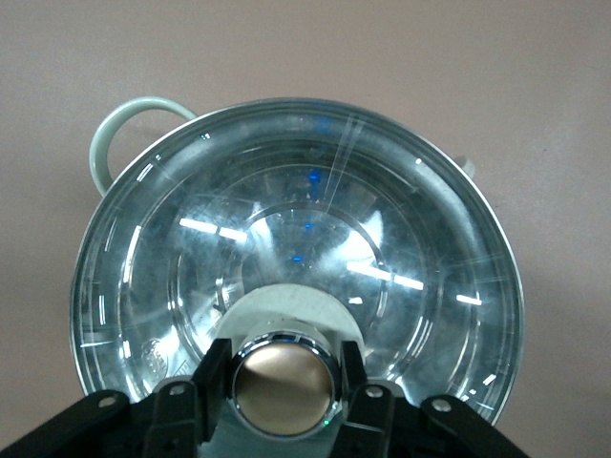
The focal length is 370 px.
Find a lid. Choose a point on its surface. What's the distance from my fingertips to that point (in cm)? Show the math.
Where the fingertips would meet: pixel (285, 372), depth ≈ 16.4 cm
Lid: pixel (317, 195), depth ≈ 21.4 cm
Ahead = object depth − fingertip depth = 21.4 − 16.4 = 5.0 cm
Right of the fingertips ≈ 1.5 cm
Down from the fingertips ≈ -8.4 cm
Distance = √(ahead² + right² + down²) = √(5.0² + 1.5² + (-8.4)²) = 9.9 cm
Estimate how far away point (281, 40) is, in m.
0.31
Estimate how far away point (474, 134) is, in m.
0.31
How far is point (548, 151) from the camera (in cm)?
31.0
